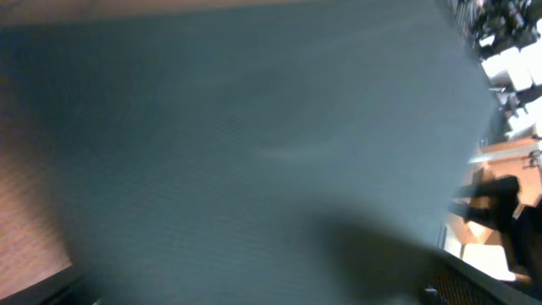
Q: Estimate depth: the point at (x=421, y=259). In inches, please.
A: The point at (x=421, y=259) sits about 3.3 inches away.
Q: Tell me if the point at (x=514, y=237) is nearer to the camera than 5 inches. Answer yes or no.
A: No
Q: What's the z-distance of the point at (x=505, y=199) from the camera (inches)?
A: Close to 10.6 inches.
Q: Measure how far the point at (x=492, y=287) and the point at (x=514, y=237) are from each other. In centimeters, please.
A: Roughly 28.6 centimeters in a straight line.
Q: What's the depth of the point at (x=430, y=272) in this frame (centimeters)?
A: Roughly 7.8 centimeters.
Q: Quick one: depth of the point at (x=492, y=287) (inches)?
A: Depth: 2.4 inches.
